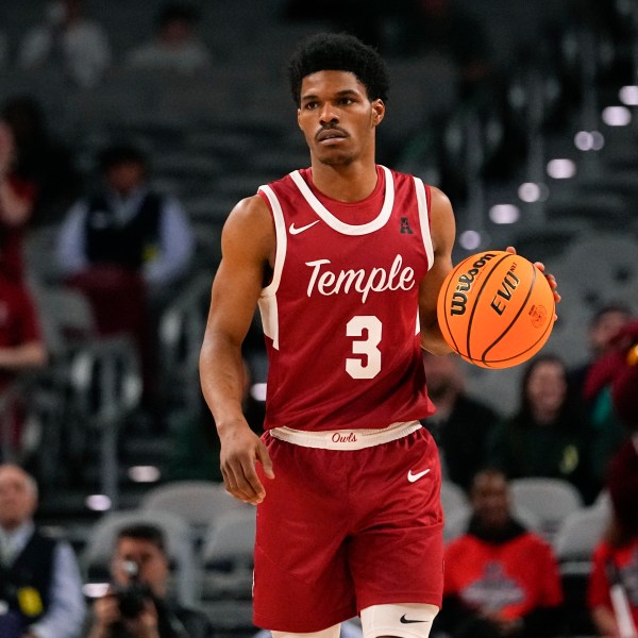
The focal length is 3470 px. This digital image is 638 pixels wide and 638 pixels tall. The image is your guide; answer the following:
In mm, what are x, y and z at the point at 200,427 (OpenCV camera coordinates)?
(-621, 571, 18174)

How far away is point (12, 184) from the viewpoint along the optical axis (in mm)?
20830

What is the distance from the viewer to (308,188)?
31.0 ft

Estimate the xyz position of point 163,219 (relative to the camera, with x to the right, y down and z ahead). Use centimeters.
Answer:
(-97, -62, 2156)

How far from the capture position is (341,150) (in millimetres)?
9226

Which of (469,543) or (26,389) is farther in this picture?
(26,389)

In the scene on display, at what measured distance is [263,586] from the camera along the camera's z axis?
9519 mm

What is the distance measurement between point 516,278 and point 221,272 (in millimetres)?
794

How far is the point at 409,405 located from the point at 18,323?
9.09 meters

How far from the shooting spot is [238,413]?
29.2 ft

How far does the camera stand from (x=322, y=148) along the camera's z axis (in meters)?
9.22

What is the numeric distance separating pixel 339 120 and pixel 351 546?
46.4 inches

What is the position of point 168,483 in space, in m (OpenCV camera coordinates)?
(-0.82, 0.90, 19.01)

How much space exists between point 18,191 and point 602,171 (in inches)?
266

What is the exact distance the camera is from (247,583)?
1683cm

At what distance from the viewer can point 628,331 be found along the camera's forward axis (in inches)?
611

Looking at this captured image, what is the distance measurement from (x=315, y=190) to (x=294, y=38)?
68.1ft

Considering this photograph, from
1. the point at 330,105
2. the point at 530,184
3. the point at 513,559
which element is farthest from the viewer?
the point at 530,184

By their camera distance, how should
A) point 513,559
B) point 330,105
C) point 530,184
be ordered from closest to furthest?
point 330,105, point 513,559, point 530,184

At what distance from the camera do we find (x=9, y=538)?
15.9 metres

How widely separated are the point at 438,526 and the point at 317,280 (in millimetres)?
795

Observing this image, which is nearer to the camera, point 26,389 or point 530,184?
point 26,389

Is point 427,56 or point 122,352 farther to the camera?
point 427,56
